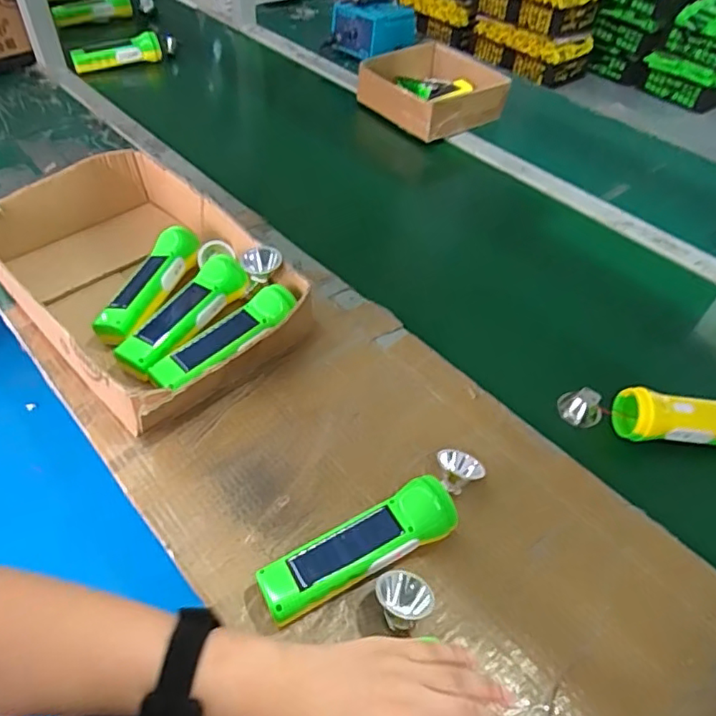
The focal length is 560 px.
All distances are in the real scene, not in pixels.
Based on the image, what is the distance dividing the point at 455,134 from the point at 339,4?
1.399ft

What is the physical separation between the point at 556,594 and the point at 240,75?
1.33m

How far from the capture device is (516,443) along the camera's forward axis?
0.56 meters

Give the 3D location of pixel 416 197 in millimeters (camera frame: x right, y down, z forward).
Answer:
(105, -288, 1008)

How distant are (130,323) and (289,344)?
16.5cm

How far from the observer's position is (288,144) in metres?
1.35

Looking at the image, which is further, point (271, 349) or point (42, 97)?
point (42, 97)

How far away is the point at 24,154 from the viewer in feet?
2.76

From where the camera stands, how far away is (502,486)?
528mm

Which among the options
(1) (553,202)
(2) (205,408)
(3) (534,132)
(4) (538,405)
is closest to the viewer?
(2) (205,408)

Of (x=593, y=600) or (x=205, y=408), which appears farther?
(x=205, y=408)

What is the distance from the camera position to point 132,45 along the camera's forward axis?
1.06 metres

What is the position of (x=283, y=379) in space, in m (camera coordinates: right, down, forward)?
(-0.078, 0.023, 0.592)

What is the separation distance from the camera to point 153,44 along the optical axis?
108.0cm

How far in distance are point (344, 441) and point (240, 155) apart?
1.16 meters

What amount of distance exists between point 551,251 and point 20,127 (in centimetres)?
88.4

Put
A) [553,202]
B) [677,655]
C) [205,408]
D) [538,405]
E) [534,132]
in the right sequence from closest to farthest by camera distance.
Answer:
[677,655] → [205,408] → [553,202] → [538,405] → [534,132]

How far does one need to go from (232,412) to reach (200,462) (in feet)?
0.20

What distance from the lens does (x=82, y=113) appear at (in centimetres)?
93.5

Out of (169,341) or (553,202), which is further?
(553,202)

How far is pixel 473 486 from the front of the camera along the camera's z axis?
522mm

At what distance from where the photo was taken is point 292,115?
1.33 meters

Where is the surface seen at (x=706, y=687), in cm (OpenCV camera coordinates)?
(25.9, 24.5, 41.9)
